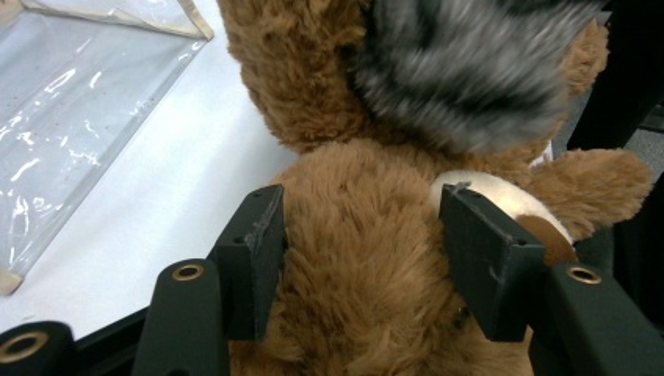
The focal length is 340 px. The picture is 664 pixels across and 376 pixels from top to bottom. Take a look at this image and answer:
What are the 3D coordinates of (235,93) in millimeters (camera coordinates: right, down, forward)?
(-76, -76, 271)

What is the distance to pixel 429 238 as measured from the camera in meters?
0.096

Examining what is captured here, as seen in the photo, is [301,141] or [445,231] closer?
[445,231]

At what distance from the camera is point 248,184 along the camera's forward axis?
227 millimetres

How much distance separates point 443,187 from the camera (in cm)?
9.9

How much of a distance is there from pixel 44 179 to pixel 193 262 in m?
0.237

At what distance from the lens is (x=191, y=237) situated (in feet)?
0.683

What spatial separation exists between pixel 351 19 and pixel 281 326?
0.329 ft

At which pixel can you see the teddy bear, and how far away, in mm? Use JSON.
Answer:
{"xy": [368, 259], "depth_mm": 91}

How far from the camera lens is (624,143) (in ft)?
1.448

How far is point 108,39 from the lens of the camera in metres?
0.311

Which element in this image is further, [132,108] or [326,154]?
[132,108]

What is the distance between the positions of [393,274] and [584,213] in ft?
0.427

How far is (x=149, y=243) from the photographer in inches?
8.11

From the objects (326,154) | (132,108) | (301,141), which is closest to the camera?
(326,154)

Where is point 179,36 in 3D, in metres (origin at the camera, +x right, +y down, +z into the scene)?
(-0.139, -0.139, 0.310)

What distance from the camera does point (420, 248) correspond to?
0.306ft

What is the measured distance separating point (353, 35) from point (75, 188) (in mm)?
217
